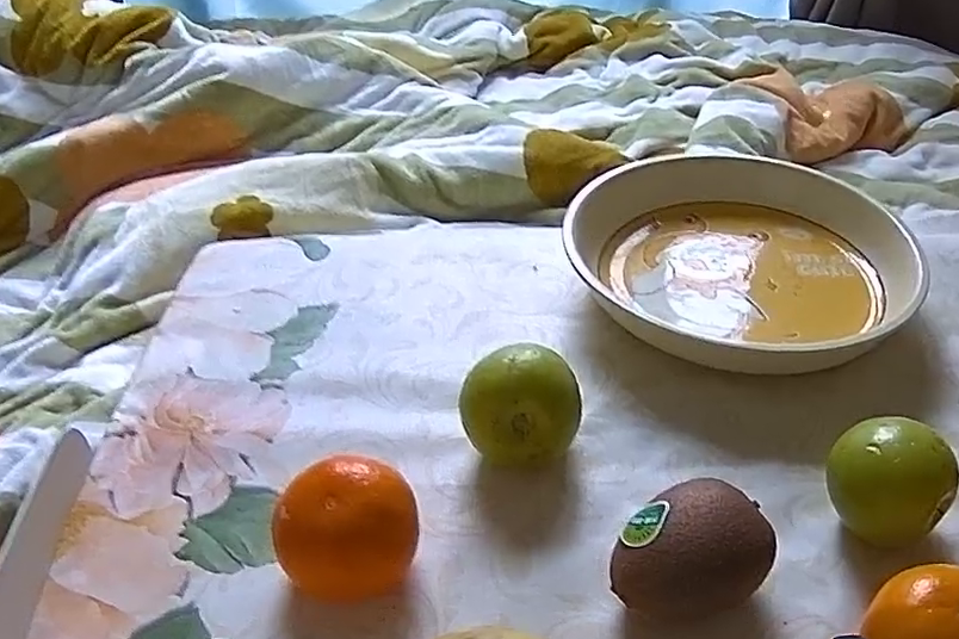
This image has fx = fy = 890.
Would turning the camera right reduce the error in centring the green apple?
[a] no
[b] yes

b

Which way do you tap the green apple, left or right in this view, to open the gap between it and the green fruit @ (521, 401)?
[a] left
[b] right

b

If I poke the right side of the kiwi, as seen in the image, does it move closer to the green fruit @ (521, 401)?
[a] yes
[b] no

a

